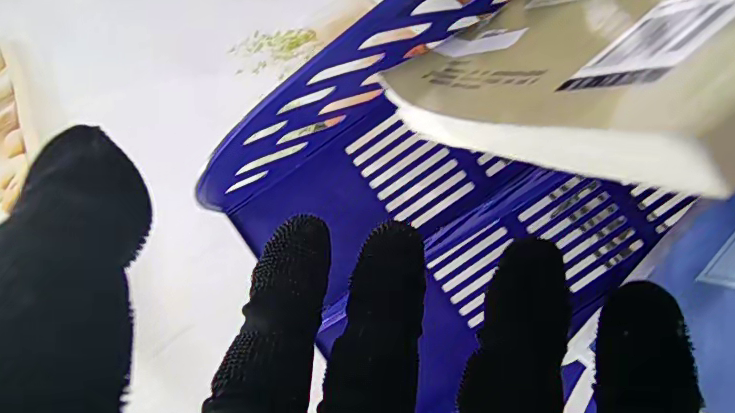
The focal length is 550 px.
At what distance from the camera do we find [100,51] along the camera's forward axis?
712 mm

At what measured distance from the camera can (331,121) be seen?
0.276 meters

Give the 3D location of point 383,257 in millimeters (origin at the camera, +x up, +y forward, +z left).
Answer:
(-13, 135, -4)

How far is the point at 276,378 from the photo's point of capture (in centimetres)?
10.6

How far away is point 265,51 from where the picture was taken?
63.6 centimetres

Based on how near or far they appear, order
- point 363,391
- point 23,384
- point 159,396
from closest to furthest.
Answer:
1. point 23,384
2. point 363,391
3. point 159,396

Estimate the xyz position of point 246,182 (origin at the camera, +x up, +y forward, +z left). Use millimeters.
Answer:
(12, 275, 61)

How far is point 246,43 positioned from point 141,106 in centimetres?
14.6

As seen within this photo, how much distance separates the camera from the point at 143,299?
0.530m

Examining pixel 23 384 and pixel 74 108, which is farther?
pixel 74 108

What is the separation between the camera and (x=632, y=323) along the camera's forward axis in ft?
0.388

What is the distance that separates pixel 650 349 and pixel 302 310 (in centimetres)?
7.3

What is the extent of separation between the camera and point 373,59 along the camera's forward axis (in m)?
0.232

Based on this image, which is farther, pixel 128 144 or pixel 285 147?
pixel 128 144

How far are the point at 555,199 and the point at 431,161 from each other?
69mm

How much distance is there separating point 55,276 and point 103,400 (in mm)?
15

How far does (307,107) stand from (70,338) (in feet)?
0.605

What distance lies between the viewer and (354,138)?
1.013ft

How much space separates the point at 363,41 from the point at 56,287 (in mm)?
165

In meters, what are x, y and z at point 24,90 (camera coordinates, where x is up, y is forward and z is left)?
(0.155, 0.718, 0.460)

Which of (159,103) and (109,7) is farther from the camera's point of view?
(109,7)

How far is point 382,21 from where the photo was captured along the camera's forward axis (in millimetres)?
198

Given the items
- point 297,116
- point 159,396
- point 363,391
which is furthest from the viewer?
point 159,396
